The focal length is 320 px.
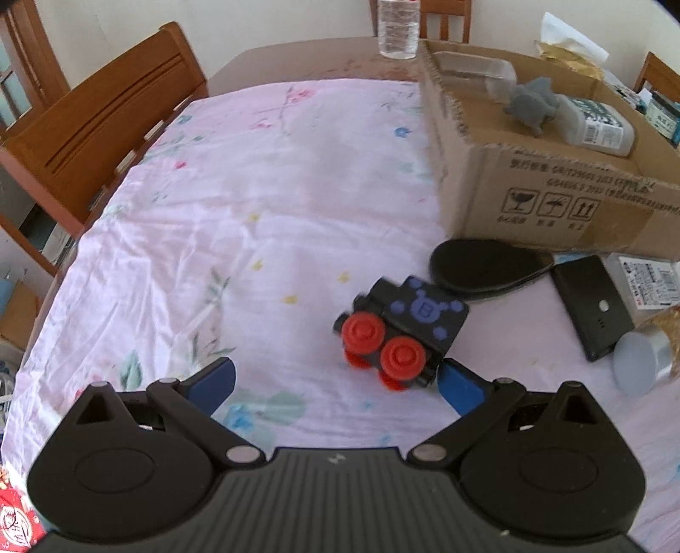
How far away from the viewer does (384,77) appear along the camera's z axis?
36.1cm

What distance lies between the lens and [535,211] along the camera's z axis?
0.16 metres

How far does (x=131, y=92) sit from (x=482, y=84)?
1.633 feet

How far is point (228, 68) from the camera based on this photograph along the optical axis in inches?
18.53

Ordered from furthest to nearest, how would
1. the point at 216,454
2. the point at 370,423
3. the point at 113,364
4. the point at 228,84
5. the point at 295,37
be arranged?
1. the point at 295,37
2. the point at 228,84
3. the point at 113,364
4. the point at 370,423
5. the point at 216,454

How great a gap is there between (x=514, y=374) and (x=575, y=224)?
104mm

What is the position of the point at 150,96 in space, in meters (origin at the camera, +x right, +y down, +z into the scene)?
(-0.305, -0.310, 0.385)

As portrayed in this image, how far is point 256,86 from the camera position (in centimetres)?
36.0

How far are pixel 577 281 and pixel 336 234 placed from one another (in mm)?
165

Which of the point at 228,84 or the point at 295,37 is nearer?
the point at 228,84

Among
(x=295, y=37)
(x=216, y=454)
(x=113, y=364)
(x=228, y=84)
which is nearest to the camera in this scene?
(x=216, y=454)

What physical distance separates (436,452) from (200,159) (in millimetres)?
314

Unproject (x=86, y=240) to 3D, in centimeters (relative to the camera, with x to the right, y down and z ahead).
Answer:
(-24.2, -4.4, 23.4)

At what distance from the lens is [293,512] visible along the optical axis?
0.141 feet

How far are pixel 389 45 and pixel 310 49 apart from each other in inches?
6.50

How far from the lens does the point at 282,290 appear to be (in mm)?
186

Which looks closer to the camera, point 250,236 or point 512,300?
point 512,300

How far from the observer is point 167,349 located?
168 mm

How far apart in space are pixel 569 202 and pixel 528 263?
48 mm

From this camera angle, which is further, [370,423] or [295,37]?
[295,37]

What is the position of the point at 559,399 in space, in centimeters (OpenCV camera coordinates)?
(6.6, 3.4, 7.2)

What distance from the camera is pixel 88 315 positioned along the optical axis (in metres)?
0.19

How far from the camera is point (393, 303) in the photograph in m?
0.14
